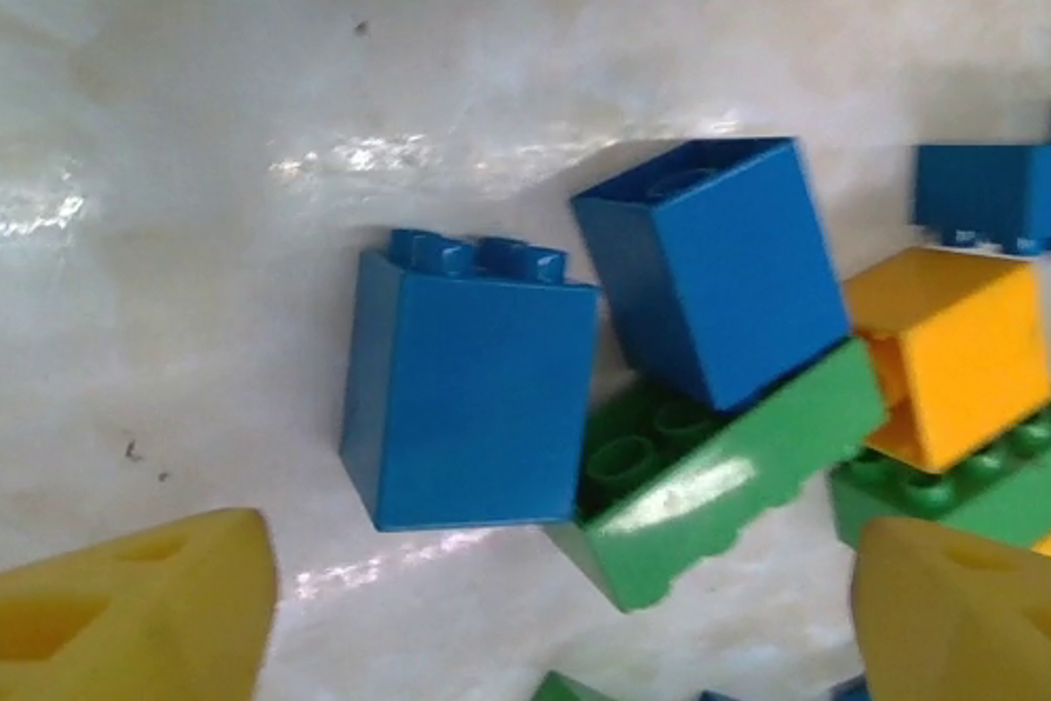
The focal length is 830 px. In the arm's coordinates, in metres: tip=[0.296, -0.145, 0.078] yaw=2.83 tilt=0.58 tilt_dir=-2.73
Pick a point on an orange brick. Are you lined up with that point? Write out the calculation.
Orange brick: pixel (946, 356)
Where the gripper would land: (459, 460)
Offset right in the image ≈ 0.099 m
Offset up in the image ≈ 0.008 m
Image right, in the arm's axes = (cos(yaw), sin(yaw)) = (cos(2.83), sin(2.83)) = (-0.952, 0.307)
Image up, in the arm's axes = (-sin(yaw), cos(yaw)) = (-0.307, -0.952)
Move = offset right × image right + offset up × image up = 0.099 × (-0.952, 0.307) + 0.008 × (-0.307, -0.952) = (-0.097, 0.023) m
Goal = tip + move = (0.296, -0.145) + (-0.097, 0.023) = (0.199, -0.122) m
Distance to move = √((-0.097)² + 0.023²) = 0.100 m
Lined up (within 0.02 m)? 0.100 ≥ 0.02, so no
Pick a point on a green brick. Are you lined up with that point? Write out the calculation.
Green brick: pixel (727, 468)
Where the gripper would land: (459, 460)
Offset right in the image ≈ 0.048 m
Offset up in the image ≈ -0.008 m
Image right, in the arm's axes = (cos(yaw), sin(yaw)) = (cos(2.83), sin(2.83)) = (-0.952, 0.307)
Image up, in the arm's axes = (-sin(yaw), cos(yaw)) = (-0.307, -0.952)
Move = offset right × image right + offset up × image up = 0.048 × (-0.952, 0.307) + (-0.008) × (-0.307, -0.952) = (-0.043, 0.022) m
Goal = tip + move = (0.296, -0.145) + (-0.043, 0.022) = (0.253, -0.123) m
Distance to move = √((-0.043)² + 0.022²) = 0.048 m
Lined up (within 0.02 m)? 0.048 ≥ 0.02, so no
